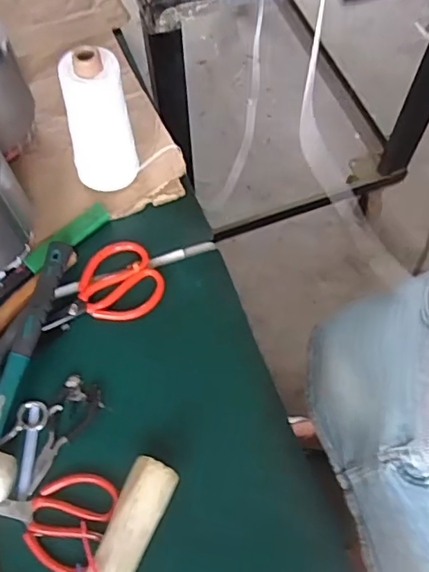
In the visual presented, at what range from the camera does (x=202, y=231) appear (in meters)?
0.677

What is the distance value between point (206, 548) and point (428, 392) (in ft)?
0.852

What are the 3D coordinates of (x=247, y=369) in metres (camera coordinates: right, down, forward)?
(0.037, 0.094, 0.594)

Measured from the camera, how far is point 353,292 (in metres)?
1.459

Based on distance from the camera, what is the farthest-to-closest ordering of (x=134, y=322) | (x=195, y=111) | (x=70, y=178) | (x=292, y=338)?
1. (x=195, y=111)
2. (x=292, y=338)
3. (x=70, y=178)
4. (x=134, y=322)

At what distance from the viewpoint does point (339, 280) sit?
1459mm

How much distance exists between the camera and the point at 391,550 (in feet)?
1.764

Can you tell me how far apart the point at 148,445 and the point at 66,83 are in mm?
393

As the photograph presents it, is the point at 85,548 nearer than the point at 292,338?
Yes

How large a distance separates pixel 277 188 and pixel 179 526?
3.703ft

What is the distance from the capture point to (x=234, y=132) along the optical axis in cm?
160.0

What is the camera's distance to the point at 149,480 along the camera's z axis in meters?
0.499

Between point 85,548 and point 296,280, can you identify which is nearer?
point 85,548

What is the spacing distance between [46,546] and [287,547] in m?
0.237

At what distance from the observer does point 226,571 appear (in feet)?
1.619

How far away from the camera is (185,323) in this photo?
0.613 meters

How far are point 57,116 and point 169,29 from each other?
0.198 meters

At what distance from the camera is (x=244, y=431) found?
553 mm

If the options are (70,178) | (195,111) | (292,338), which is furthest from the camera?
(195,111)

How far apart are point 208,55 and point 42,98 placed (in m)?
1.073

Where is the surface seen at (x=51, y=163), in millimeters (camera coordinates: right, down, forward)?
(-215, -160, 708)

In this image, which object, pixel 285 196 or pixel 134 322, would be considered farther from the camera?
pixel 285 196

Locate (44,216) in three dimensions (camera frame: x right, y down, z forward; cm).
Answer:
(-21.9, -8.8, 68.2)
